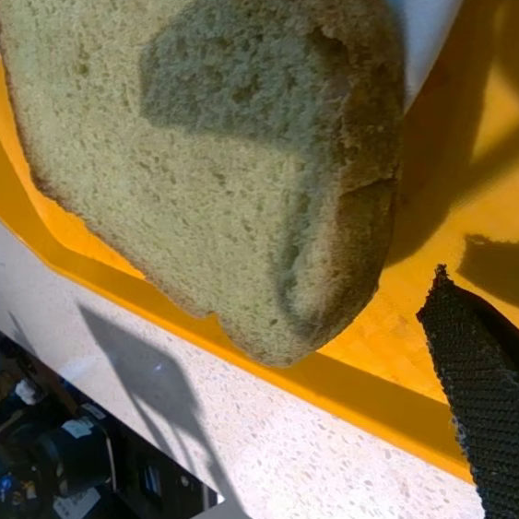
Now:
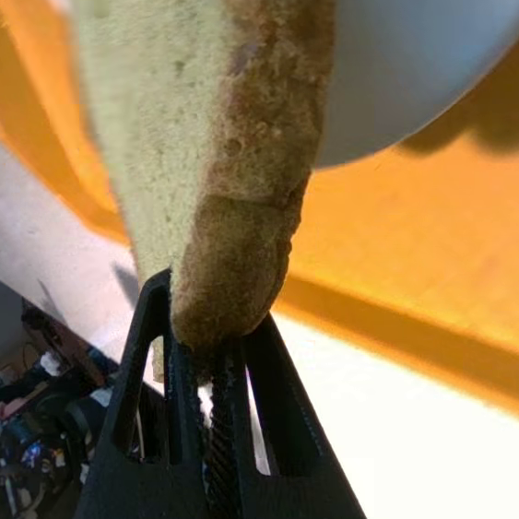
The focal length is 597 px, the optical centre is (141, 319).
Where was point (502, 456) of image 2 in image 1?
[434, 497]
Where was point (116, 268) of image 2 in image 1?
[79, 304]
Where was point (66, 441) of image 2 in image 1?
[38, 473]
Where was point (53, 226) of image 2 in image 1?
[20, 261]
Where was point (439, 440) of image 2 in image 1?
[378, 480]
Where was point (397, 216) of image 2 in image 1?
hidden
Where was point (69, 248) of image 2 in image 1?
[36, 282]
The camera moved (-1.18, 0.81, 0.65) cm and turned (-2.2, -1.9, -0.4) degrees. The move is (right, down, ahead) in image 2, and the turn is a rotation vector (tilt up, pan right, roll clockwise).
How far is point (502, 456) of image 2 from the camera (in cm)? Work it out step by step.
Same point in image 1: (434, 497)
Lens distortion: small
Corrected for the turn = (434, 497) rotated by (2.2, 1.9, 0.4) degrees = (454, 477)
Shift in x = 454 - 502 = -48 px
Pixels from centre = 454 - 141 = 313 px
Depth = (focal length * move right - pixels from centre * move ahead) / shift = (597 * (-1.18) - 313 * 0.65) / (-48) = (-704.46 - 203.45) / (-48) = -907.91 / (-48) = 18.9 cm
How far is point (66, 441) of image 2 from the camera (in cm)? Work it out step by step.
Same point in image 1: (38, 473)
Lens distortion: small
Corrected for the turn = (38, 473) rotated by (2.2, 1.9, 0.4) degrees = (58, 447)
Shift in x = 58 - 66 = -8 px, too small to triangulate
Estimated depth ≈ 70.0 cm
